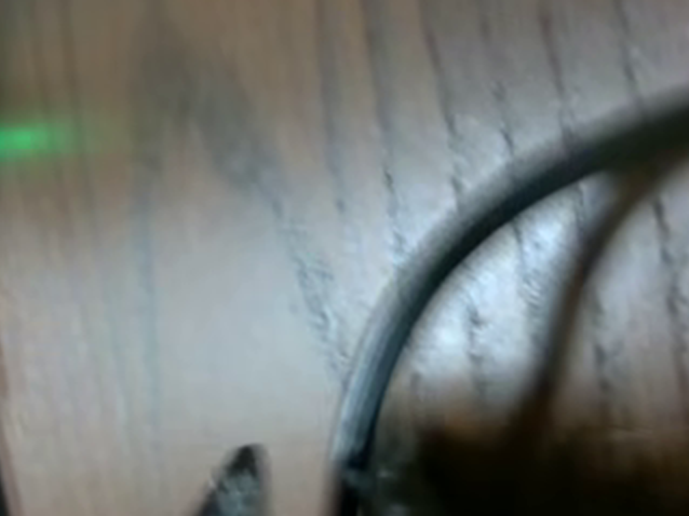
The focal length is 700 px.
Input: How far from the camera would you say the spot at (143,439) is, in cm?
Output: The depth is 15.5 centimetres.
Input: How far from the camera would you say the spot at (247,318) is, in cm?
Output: The depth is 11.9 centimetres.
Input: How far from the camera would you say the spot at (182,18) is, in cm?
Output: The depth is 11.8 centimetres.
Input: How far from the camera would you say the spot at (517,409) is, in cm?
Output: The depth is 8.4 centimetres.
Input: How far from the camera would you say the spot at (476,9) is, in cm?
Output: The depth is 7.9 centimetres.
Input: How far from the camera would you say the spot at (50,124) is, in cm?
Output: The depth is 16.1 centimetres.
